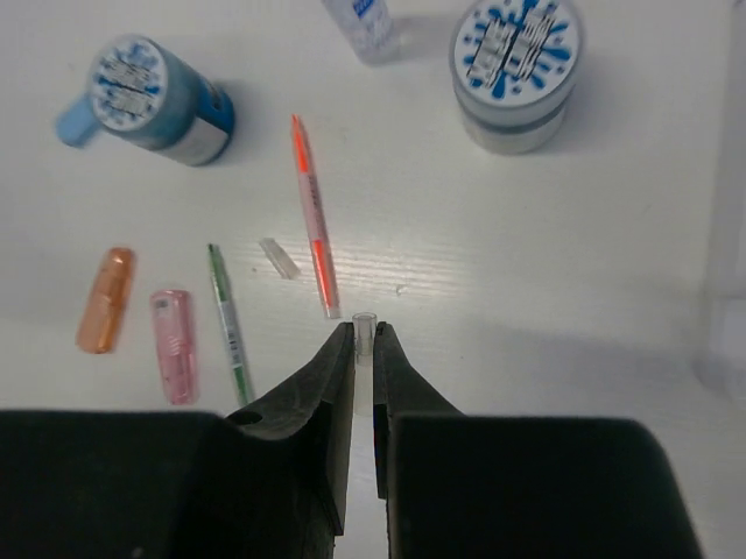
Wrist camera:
distance from the pen seen at [307, 175] to the blue-capped bottle seen at [148, 99], in m?
=> ~0.106 metres.
What's the minimum gripper opening that fits around the blue-capped bottle seen at [148, 99], in m?
=> ~0.060 metres.
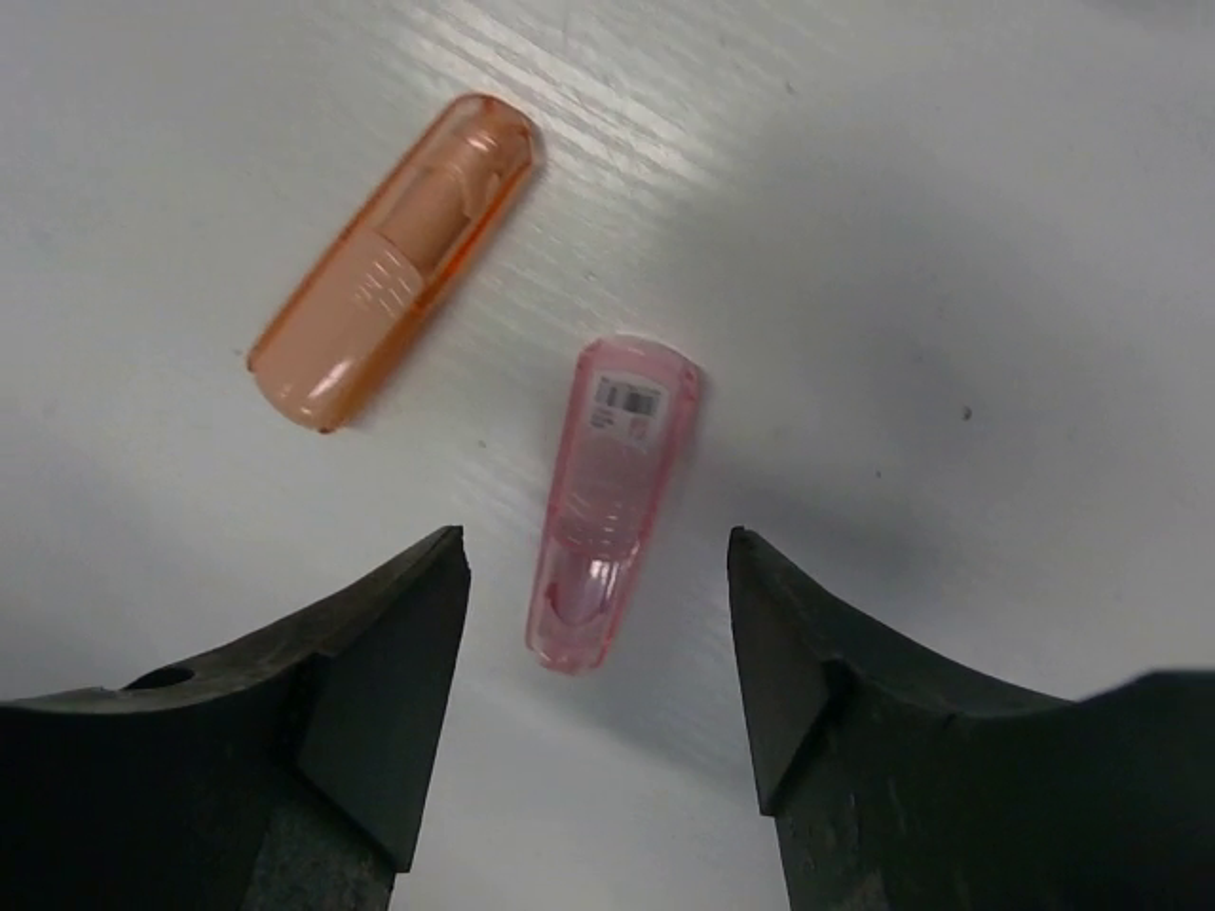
What's the minimum gripper opening that fits around the orange pen seen at [352, 317], in m?
=> ~0.025 metres.
